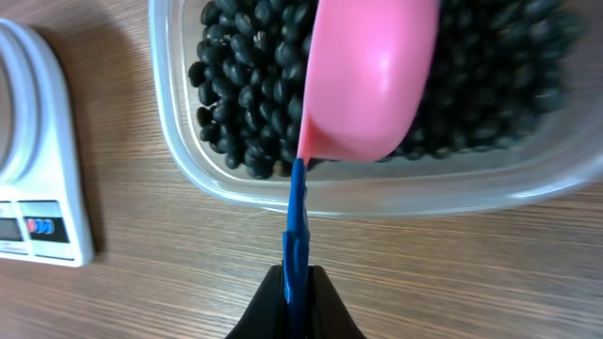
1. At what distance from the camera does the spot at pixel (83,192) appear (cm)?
Close to 26.6 cm.
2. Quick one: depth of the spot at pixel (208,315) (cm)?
Approximately 22.8 cm.
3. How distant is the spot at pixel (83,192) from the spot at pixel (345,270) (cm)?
I get 23.6 cm.
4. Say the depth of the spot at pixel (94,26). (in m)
Estimated at 0.243 m.
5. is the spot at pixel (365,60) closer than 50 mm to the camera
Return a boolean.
false
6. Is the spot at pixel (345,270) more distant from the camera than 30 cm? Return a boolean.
false
